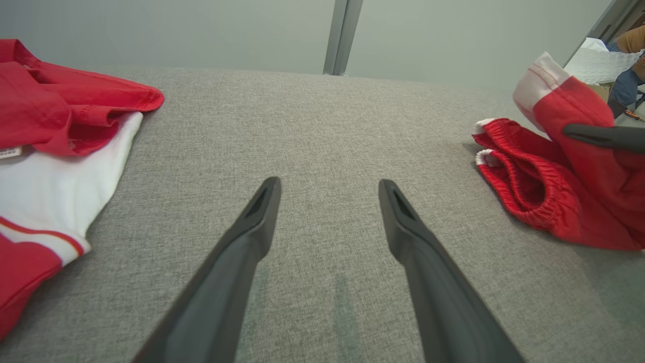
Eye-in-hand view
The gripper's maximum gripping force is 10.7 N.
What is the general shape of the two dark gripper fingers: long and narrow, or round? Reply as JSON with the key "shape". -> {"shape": "long and narrow"}
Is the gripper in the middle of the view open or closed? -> Open
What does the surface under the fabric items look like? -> A grey, fabric-like flat surface
Which one is deeper in the image, point (578, 325) or point (334, 108)? -> Point (334, 108).
distance from camera to point (377, 239)? In inches, please. -> About 6.0 inches.
Estimate how far from the lens the spot at (201, 29) is. In inches, please. -> About 17.3 inches.
What's the depth to the spot at (342, 36)? In inches, please. -> About 21.9 inches.
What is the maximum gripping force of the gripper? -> 10.7 N
